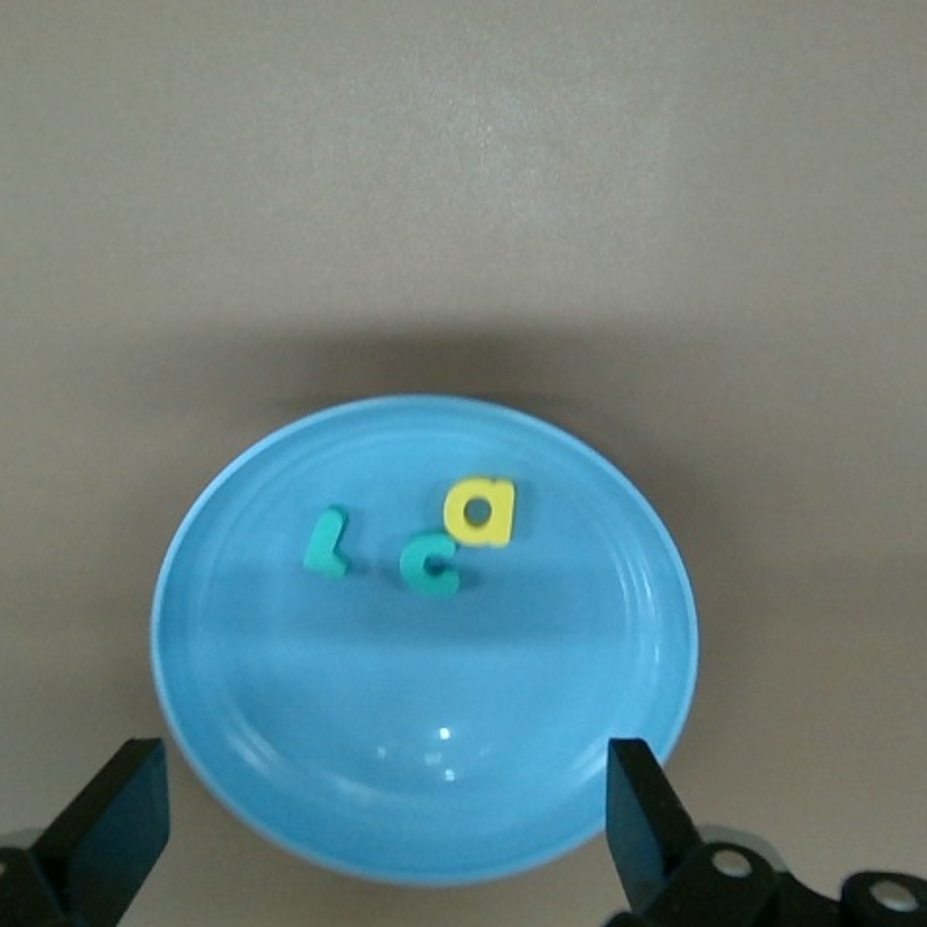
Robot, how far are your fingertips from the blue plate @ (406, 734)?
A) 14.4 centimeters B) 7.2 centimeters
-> A
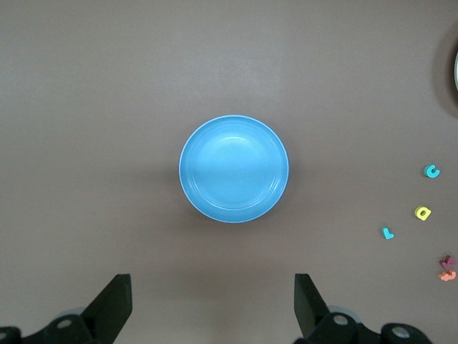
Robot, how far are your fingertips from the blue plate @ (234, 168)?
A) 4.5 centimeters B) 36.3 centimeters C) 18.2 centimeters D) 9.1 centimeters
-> B
